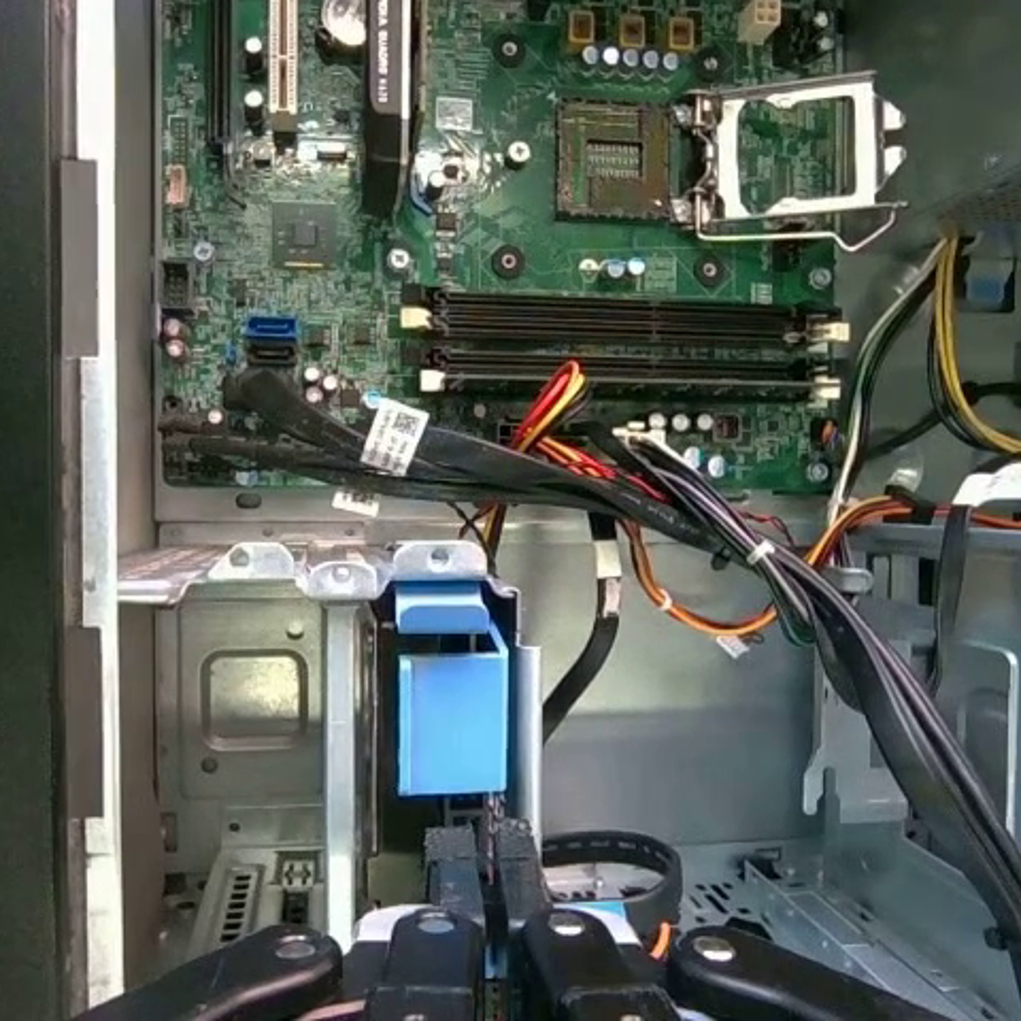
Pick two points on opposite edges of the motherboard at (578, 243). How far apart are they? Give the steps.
Actual size ≈ 24.2 cm
Edges: (160, 238), (832, 247)
Size in the image = √((832 - 160)² + (247 - 238)²) = 672 px
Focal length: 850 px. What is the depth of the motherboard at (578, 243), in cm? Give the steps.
Distance = focal length × actual size / size in the image = 850 × 24.2 / 672 = 30.6 cm
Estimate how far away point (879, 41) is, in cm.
29.7
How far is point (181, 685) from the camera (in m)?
0.30
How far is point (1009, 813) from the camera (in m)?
0.23
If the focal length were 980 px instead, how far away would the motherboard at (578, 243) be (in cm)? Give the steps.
Distance = focal length × actual size / size in the image = 980 × 24.2 / 672 = 35.3 cm
